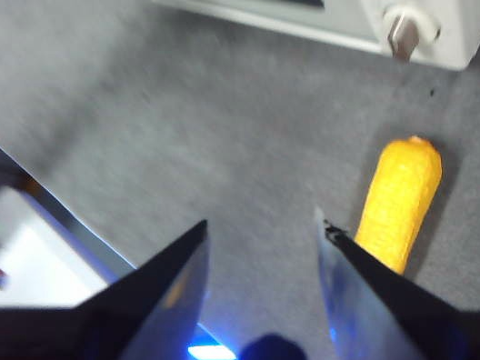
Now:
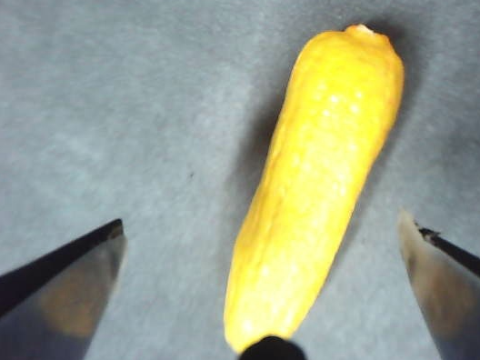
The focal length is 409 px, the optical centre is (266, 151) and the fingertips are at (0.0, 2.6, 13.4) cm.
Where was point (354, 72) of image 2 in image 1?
[408, 155]
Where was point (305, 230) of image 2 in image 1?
[384, 231]
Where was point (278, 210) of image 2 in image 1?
[370, 221]
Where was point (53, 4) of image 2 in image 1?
[262, 139]
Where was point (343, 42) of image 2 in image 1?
[404, 143]
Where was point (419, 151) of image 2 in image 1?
[462, 209]
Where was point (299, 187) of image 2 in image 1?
[380, 212]
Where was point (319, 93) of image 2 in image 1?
[391, 165]
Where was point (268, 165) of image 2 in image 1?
[365, 204]
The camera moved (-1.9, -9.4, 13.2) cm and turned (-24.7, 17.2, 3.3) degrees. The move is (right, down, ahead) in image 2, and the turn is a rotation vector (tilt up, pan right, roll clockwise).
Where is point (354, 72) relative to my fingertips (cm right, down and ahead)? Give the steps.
In image 1: (408, 155)
Lens distortion: small
With the camera's turn undone = (408, 155) rotated by (24.7, -17.2, -3.3) degrees = (280, -33)
Shift in y = -33 - 72 = -105 px
Pixels from centre = -33 - 151 = -184 px
Depth = (focal length × move down - pixels from centre × move ahead) / shift = (409 × (-9.4) - (-184) × 13.2) / (-105) = (-3844.6 - (-2428.8)) / (-105) = -1415.8 / (-105) = 13.5 cm
Right of the camera = (x - centre x) × depth / focal length = (354 - 266) × 13.5 / 409 = 2.9 cm
Down from the camera = (y - centre y) × depth / focal length = (72 - 151) × 13.5 / 409 = -2.6 cm
Offset = (right, down, depth) - fingertips = (2.9, -2.6, 13.5) - (0.0, 2.6, 13.4) = (2.9, -5.2, 0.1) cm
Between the fingers? no
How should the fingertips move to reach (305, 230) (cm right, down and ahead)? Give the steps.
In image 1: (384, 231)
Lens distortion: small
With the camera's turn undone = (384, 231) rotated by (24.7, -17.2, -3.3) degrees = (256, 48)
Shift in y = 48 - 230 = -182 px
Pixels from centre = 48 - 151 = -103 px
Depth = (focal length × move down - pixels from centre × move ahead) / shift = (409 × (-9.4) - (-103) × 13.2) / (-182) = (-3844.6 - (-1359.6)) / (-182) = -2485 / (-182) = 13.7 cm
Right of the camera = (x - centre x) × depth / focal length = (305 - 266) × 13.7 / 409 = 1.3 cm
Down from the camera = (y - centre y) × depth / focal length = (230 - 151) × 13.7 / 409 = 2.6 cm
Offset = (right, down, depth) - fingertips = (1.3, 2.6, 13.7) - (0.0, 2.6, 13.4) = (1.3, 0.0, 0.3) cm
Between the fingers? yes
